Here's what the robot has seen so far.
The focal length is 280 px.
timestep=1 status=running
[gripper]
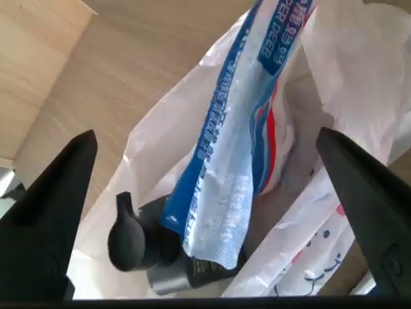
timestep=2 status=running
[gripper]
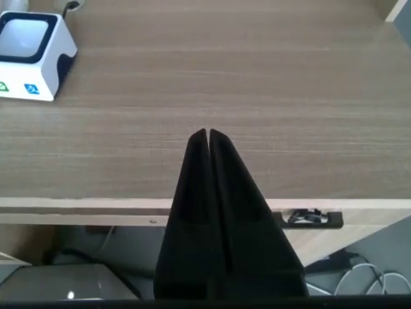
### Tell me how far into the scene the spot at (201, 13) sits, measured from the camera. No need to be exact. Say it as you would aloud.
fifty-three centimetres

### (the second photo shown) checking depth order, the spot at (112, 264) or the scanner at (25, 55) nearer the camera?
the scanner at (25, 55)

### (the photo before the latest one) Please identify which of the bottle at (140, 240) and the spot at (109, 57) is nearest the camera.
the bottle at (140, 240)

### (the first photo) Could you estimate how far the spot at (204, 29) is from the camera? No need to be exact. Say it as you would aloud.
thirty-five centimetres

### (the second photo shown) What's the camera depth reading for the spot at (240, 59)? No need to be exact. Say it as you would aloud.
forty-seven centimetres

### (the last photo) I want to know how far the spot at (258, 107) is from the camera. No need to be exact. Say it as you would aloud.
forty-two centimetres

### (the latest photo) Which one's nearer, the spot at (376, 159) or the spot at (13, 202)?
the spot at (13, 202)

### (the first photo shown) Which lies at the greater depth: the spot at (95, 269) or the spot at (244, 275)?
the spot at (95, 269)

